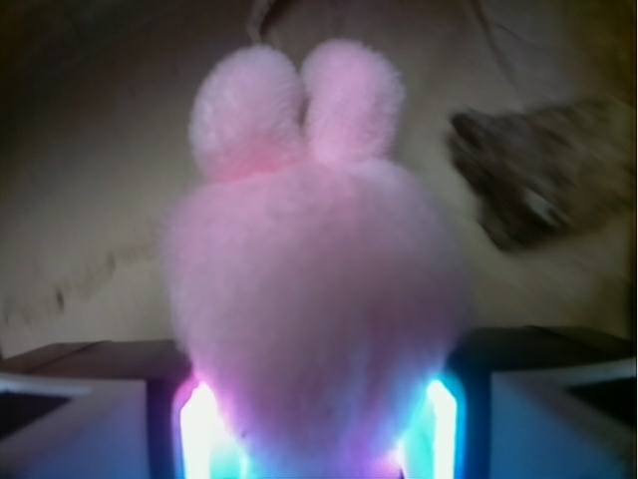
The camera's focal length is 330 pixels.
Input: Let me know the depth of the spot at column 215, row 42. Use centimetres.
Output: Measured from the camera, the spot at column 215, row 42 is 9.0cm away.
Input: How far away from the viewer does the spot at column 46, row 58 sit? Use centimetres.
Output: Along the camera's viewing axis, the spot at column 46, row 58 is 9.0cm out.
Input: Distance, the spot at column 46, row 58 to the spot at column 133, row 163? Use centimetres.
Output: The estimated distance from the spot at column 133, row 163 to the spot at column 46, row 58 is 4.6cm.
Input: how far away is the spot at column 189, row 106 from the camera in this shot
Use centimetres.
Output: Seen from the camera, the spot at column 189, row 106 lies at a depth of 8.8cm.
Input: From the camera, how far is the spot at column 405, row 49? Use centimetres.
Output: Relative to the camera, the spot at column 405, row 49 sits at a depth of 8.1cm.
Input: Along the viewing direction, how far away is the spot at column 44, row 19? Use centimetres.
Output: The distance between the camera and the spot at column 44, row 19 comes out to 8.5cm.
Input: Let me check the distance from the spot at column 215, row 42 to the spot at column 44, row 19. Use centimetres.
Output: Measured point to point, the spot at column 215, row 42 and the spot at column 44, row 19 are 5.2cm apart.
